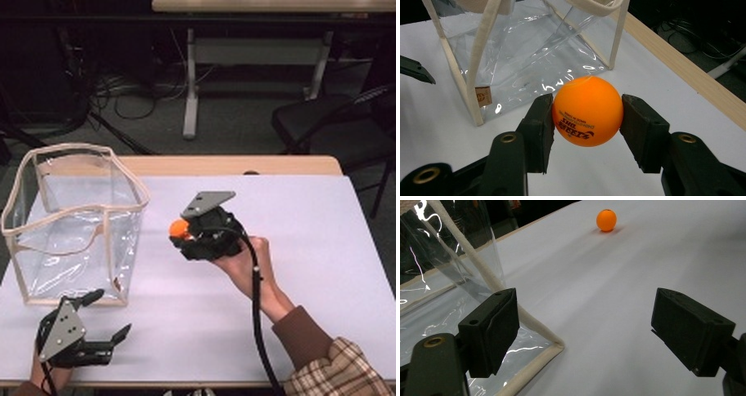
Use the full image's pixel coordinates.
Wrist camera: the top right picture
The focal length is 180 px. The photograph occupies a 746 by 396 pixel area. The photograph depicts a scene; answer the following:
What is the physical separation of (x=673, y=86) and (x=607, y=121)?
31.1 cm

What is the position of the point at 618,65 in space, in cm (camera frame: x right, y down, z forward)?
(9.1, -6.4, 34.7)

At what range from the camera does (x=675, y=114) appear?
0.971ft

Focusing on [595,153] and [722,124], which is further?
[722,124]

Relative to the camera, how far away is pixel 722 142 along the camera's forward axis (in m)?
0.28

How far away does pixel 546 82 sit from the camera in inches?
11.95

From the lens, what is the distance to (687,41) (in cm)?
146.8

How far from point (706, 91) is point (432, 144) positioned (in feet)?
1.58

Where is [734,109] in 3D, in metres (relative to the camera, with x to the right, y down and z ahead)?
(0.314, 0.024, 0.343)

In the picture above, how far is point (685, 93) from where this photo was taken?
325 mm

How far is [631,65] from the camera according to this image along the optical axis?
350 mm

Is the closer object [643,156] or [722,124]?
[643,156]

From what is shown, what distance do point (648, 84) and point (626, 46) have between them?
0.10 m

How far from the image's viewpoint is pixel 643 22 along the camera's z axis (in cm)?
146.7

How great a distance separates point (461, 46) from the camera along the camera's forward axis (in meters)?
0.32

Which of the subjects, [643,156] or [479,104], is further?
[479,104]

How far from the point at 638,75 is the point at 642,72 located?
0.047ft
